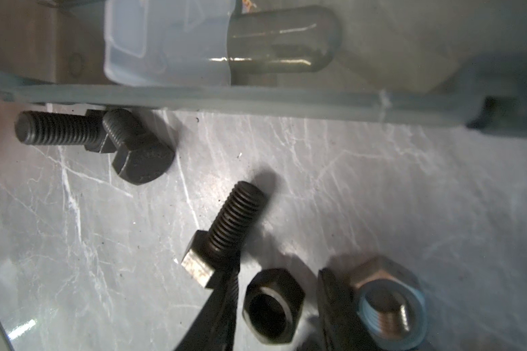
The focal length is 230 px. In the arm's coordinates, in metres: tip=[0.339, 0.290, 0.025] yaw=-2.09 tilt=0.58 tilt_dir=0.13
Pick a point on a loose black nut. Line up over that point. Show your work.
Loose black nut: pixel (273, 305)
Spot straight below the gripper: (274, 281)
Offset right in the image ≈ -0.003 m
Offset up in the image ≈ -0.013 m
Image right, in the arm's axes = (cos(yaw), sin(yaw)) = (cos(-2.09), sin(-2.09)) = (-0.496, -0.868)
Image up, in the arm's axes = (-sin(yaw), cos(yaw)) = (0.868, -0.496)
Move = offset right × image right + offset up × image up = -0.003 × (-0.496, -0.868) + (-0.013) × (0.868, -0.496) = (-0.010, 0.009) m
New position = tip + move = (0.339, 0.290) + (-0.010, 0.009) = (0.329, 0.299) m
Distance to move = √((-0.010)² + 0.009²) = 0.013 m
Lined up already (within 0.02 m)? 0.013 < 0.02, so yes
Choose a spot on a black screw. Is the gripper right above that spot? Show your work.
Black screw: pixel (230, 232)
Spot straight below the gripper: (274, 281)
Offset right in the image ≈ -0.018 m
Offset up in the image ≈ 0.018 m
Image right, in the arm's axes = (cos(yaw), sin(yaw)) = (cos(-2.09), sin(-2.09)) = (-0.496, -0.868)
Image up, in the arm's axes = (-sin(yaw), cos(yaw)) = (0.868, -0.496)
Move = offset right × image right + offset up × image up = -0.018 × (-0.496, -0.868) + 0.018 × (0.868, -0.496) = (0.025, 0.007) m
New position = tip + move = (0.339, 0.290) + (0.025, 0.007) = (0.364, 0.297) m
Distance to move = √(0.025² + 0.007²) = 0.026 m
Lined up (within 0.02 m)? 0.026 ≥ 0.02, so no
